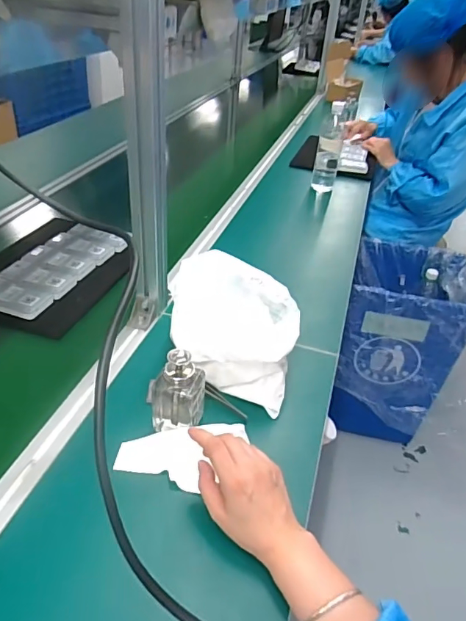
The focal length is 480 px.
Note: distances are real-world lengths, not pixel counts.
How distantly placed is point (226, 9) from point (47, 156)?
738mm

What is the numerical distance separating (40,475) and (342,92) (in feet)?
6.117

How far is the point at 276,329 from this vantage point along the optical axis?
683 mm

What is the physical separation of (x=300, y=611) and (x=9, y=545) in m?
0.292

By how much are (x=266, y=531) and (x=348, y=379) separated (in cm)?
91.7

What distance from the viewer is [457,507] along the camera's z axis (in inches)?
62.44

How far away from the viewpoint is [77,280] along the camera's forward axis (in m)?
0.839

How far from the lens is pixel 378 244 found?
141.9 cm

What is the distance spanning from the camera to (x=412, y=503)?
1554 mm

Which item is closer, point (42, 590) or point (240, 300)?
point (42, 590)

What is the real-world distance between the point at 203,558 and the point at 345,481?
1.202 meters

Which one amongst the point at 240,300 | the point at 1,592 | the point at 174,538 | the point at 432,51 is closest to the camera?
the point at 1,592

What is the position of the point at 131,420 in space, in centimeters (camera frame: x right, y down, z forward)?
(-13.3, 14.3, 62.4)

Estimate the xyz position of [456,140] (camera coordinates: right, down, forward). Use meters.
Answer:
(0.590, -0.450, 1.264)

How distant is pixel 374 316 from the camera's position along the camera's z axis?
1.286m

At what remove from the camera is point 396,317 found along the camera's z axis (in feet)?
4.124

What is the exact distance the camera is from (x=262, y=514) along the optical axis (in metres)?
0.474

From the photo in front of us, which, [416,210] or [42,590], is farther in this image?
[416,210]

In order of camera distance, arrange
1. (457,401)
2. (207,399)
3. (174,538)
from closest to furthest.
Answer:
(174,538) → (207,399) → (457,401)

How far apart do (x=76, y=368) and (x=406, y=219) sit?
3.706 ft

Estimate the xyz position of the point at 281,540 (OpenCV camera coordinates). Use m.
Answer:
(0.048, 0.225, 0.468)

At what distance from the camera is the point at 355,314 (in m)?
1.261

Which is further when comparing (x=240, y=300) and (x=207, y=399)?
(x=240, y=300)
